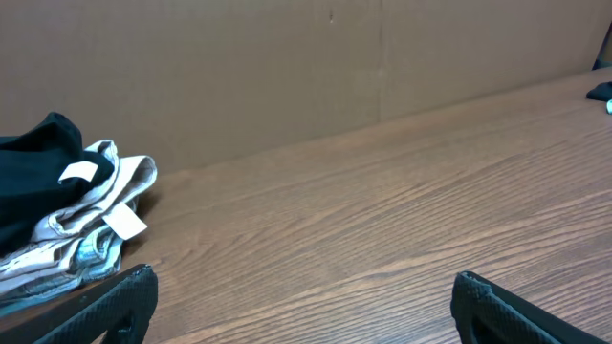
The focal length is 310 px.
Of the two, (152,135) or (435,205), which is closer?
(435,205)

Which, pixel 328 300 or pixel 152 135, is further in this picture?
pixel 152 135

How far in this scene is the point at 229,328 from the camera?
286mm

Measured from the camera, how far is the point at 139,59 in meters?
0.489

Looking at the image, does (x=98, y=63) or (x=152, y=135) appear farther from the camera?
(x=152, y=135)

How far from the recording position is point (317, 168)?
538 mm

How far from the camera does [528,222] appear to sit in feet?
1.160

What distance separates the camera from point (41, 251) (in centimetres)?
31.0

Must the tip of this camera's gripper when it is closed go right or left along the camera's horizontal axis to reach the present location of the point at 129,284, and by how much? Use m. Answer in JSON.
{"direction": "left", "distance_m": 0.046}

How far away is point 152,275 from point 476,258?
1.050 feet

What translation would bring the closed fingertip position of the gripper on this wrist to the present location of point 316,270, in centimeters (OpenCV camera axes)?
(1.1, 7.1, 23.7)

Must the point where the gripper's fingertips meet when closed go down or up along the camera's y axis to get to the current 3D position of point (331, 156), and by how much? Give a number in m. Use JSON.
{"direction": "up", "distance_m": 0.065}

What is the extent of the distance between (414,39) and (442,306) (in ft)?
1.724

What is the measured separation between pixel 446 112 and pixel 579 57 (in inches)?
17.20

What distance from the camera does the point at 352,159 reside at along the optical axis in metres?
0.550

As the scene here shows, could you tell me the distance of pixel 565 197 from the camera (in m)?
0.381

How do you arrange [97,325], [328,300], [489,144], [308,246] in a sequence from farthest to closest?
[489,144]
[308,246]
[328,300]
[97,325]

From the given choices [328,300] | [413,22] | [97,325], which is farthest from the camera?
[413,22]

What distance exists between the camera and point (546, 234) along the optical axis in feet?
1.090

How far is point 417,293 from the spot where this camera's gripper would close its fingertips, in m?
0.236

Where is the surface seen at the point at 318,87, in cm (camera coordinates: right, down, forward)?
(2.3, -16.7, 60.3)

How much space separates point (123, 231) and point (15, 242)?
10.1cm

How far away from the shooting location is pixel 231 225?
427 mm

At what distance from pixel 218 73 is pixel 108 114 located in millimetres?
194

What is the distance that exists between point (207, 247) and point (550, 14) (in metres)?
0.872

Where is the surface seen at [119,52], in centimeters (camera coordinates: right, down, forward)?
(-29.0, -18.7, 47.5)

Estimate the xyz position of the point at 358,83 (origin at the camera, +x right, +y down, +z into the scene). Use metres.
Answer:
(0.103, -0.181, 0.626)
